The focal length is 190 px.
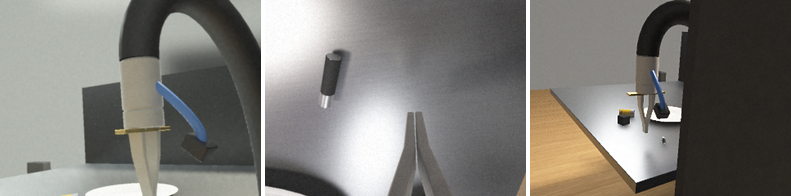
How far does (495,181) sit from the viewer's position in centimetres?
22.4

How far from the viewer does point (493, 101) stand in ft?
0.498

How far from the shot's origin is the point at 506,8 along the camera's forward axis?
0.356ft

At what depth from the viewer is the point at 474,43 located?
123 millimetres

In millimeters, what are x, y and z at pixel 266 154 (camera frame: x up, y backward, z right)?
(-59, -208, -134)

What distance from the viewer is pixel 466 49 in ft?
0.414

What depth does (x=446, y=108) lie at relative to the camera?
0.159 m

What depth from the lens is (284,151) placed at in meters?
0.203

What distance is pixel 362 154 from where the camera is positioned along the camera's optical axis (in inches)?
7.96

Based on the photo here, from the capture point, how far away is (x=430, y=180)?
0.250 ft

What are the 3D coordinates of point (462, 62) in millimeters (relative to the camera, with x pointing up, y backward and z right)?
(27, -132, 50)
